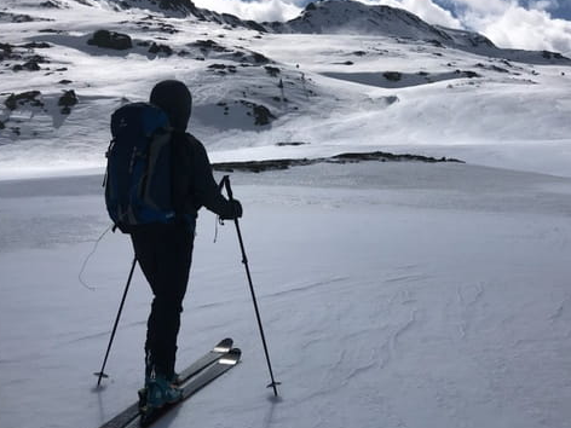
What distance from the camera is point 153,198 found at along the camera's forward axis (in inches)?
128

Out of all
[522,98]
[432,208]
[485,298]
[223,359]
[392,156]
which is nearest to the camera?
[223,359]

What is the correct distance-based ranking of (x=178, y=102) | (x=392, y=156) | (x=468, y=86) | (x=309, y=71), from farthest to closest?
(x=309, y=71), (x=468, y=86), (x=392, y=156), (x=178, y=102)

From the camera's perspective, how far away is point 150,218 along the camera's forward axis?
3328 millimetres

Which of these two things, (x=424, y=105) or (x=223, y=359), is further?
(x=424, y=105)

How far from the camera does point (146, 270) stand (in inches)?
140

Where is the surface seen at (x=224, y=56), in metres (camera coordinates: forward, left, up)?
(70.47, 7.88, 20.46)

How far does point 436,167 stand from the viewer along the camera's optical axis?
784 inches

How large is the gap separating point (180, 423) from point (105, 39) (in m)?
80.0

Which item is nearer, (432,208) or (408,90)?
(432,208)

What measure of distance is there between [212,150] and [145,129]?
3800cm

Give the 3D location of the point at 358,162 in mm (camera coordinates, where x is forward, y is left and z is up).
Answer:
(21530, -2933, 2058)

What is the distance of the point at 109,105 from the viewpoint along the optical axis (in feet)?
151

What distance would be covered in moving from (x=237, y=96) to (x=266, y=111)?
3.98 meters

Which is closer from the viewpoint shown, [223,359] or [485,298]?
[223,359]

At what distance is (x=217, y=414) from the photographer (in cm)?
371

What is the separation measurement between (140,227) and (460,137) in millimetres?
36283

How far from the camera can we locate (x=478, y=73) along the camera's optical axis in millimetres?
74350

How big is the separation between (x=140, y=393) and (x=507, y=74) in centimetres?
8272

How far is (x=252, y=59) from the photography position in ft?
227

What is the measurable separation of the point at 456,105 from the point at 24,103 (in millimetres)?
34871

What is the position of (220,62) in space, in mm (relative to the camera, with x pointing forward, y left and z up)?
(66465, 7872, 18552)

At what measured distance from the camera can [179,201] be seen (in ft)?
11.1
